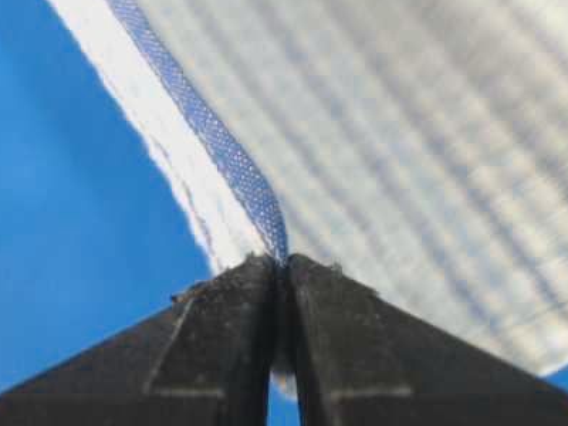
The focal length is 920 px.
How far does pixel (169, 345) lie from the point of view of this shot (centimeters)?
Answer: 10.2
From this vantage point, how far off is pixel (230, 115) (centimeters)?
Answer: 34.3
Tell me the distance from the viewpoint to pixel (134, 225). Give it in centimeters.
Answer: 33.2
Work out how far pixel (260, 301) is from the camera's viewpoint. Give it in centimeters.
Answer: 12.3
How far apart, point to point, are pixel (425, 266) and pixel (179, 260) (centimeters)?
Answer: 8.5
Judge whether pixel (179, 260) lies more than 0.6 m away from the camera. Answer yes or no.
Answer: No
